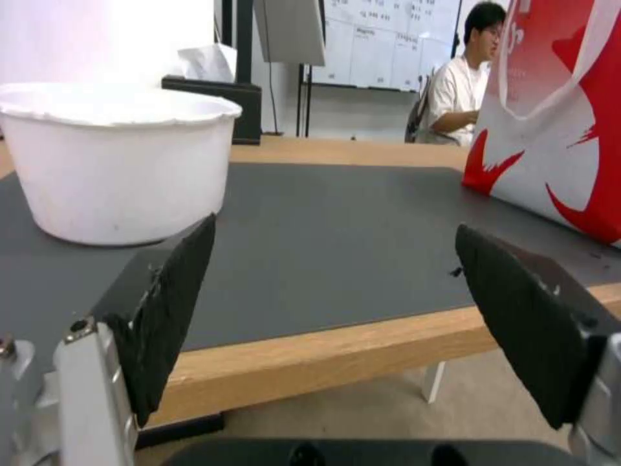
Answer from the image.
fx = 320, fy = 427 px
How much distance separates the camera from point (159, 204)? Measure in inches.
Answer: 11.8 inches
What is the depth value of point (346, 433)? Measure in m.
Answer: 1.129 metres
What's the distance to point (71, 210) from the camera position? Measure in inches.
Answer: 11.0 inches
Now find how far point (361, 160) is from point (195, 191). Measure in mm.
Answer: 441 millimetres
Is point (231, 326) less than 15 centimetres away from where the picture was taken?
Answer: nope
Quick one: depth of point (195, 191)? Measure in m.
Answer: 0.320 metres
